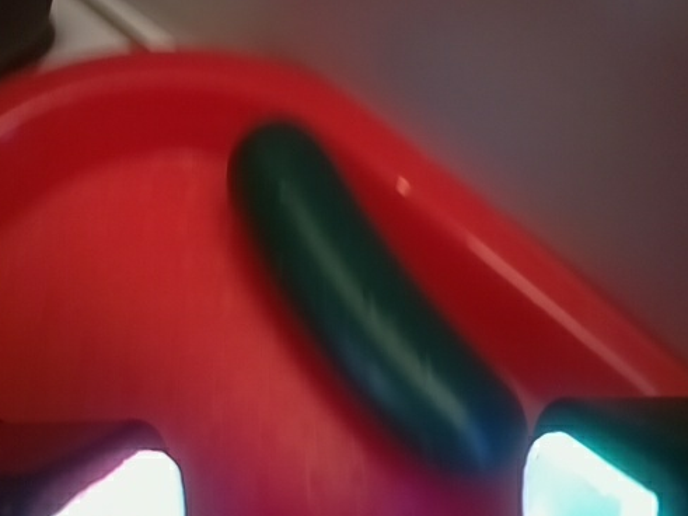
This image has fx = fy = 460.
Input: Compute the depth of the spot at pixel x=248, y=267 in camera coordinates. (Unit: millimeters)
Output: 90 mm
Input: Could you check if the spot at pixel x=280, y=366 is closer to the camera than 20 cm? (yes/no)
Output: yes
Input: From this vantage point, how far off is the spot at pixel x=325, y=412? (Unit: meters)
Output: 0.082 m
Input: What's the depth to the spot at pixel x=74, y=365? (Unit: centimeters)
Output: 7.9 cm
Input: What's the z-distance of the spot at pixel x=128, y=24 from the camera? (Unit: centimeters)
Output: 11.2 cm
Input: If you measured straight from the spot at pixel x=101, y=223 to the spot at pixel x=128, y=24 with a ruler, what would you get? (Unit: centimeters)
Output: 5.6 cm
